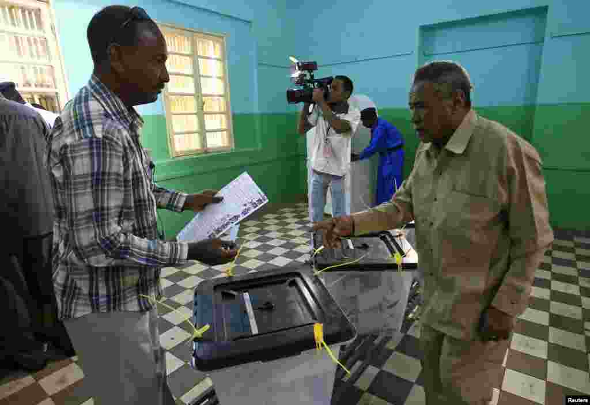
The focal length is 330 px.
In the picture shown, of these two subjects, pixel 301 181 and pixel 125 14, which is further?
pixel 301 181

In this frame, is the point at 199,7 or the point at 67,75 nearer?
the point at 67,75

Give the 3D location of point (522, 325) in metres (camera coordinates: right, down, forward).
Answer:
(1.45, 0.78, 2.09)

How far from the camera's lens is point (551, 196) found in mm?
3562

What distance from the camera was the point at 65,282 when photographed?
0.93m

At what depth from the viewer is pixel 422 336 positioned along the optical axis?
121 centimetres

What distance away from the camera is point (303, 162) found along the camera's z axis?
5.23 meters

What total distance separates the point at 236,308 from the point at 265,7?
434cm

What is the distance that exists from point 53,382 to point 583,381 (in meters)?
2.73

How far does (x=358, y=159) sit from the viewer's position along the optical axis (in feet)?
12.2

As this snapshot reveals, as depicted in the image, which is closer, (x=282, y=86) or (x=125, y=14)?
(x=125, y=14)

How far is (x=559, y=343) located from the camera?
1.93m

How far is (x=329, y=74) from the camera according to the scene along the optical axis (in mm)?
4730

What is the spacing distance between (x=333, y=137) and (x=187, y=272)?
5.83 feet

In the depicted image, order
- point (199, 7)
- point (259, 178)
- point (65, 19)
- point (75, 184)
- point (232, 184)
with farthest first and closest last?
point (259, 178) → point (199, 7) → point (65, 19) → point (232, 184) → point (75, 184)

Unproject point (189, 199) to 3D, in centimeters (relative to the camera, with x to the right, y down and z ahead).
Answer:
(-42, -1, 129)

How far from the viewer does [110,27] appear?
867mm

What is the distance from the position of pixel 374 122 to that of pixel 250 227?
1.95m

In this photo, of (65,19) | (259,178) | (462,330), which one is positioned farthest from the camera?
(259,178)

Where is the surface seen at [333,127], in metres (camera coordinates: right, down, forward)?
(0.33, -0.64, 2.79)

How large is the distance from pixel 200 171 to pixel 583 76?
4.05 m

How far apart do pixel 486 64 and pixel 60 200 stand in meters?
4.28

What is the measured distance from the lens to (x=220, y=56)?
3994 millimetres
